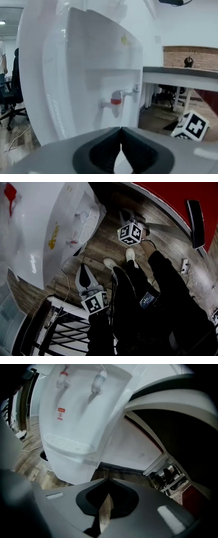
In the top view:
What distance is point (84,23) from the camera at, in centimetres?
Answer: roughly 10.5 centimetres
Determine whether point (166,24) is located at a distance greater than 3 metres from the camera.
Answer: nope
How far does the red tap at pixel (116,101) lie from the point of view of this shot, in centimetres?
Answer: roughly 17.6 centimetres
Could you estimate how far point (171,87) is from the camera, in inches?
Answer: roughly 62.0 inches
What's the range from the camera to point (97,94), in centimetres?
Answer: roughly 17.6 centimetres
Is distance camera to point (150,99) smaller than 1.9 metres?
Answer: yep
